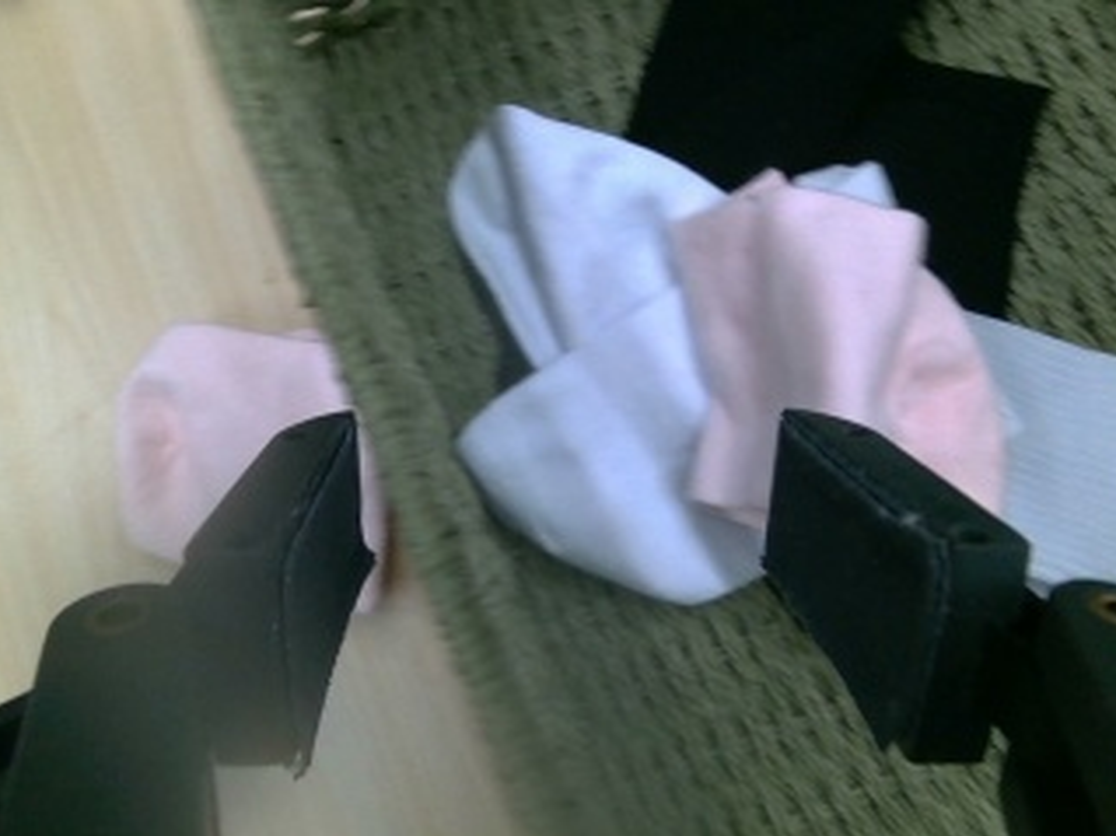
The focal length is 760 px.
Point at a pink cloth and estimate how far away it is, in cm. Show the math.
Pixel: (830, 327)
Edge pixels: (702, 355), (971, 336)
Apparent size = √((971 - 702)² + (355 - 336)²) = 270 px
Actual size ≈ 6.7 cm
Depth = focal length × actual size / apparent size = 760 × 6.7 / 270 = 18.9 cm
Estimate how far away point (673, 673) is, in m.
0.228
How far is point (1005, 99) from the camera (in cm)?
23.0
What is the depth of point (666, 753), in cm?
22.6
